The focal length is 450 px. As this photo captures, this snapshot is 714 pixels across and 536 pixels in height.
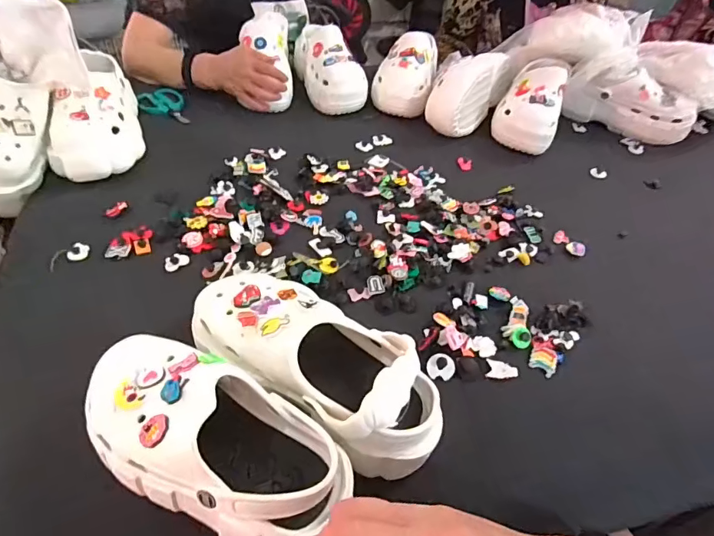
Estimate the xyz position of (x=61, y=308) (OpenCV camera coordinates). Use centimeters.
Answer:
(-33.4, 4.5, 50.9)

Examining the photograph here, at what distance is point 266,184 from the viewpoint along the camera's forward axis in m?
0.666

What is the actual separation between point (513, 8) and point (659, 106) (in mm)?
724

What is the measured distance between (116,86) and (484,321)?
663 mm

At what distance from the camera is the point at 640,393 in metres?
1.016

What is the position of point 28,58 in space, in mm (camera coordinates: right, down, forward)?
(-450, -286, 616)

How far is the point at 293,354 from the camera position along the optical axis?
1.244 ft

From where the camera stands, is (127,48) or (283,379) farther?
(127,48)

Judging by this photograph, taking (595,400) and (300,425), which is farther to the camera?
(595,400)

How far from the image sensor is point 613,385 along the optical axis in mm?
1064

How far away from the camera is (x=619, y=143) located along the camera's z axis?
887mm

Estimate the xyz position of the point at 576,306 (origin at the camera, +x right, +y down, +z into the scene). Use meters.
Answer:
(0.266, 0.046, 0.546)

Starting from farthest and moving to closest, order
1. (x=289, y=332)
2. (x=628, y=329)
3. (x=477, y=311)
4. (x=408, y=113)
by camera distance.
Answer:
1. (x=628, y=329)
2. (x=408, y=113)
3. (x=477, y=311)
4. (x=289, y=332)

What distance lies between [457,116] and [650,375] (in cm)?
71.3

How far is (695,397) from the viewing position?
0.924 m

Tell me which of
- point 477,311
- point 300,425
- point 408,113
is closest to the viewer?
point 300,425

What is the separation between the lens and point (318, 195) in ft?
2.237

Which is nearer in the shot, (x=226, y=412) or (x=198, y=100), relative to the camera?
(x=226, y=412)

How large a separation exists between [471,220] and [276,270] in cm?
30.0

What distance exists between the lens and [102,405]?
0.361 m

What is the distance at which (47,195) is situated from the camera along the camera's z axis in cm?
63.8

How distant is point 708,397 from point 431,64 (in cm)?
87.4

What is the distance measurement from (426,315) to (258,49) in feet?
1.974
